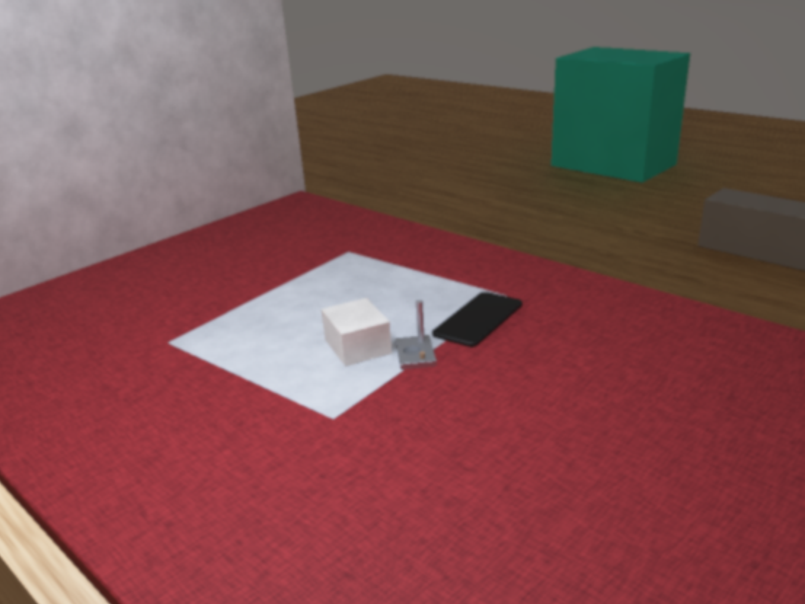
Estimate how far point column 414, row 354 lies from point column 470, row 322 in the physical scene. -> 111 mm
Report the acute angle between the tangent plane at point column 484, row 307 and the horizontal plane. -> 0 degrees
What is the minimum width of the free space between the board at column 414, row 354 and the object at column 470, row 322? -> 8 mm
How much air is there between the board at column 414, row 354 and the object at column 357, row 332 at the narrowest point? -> 7 mm
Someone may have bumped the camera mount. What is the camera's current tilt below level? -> 26 degrees
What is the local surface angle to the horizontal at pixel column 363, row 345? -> 90 degrees
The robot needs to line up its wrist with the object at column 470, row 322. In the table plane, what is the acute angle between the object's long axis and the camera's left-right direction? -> 56 degrees
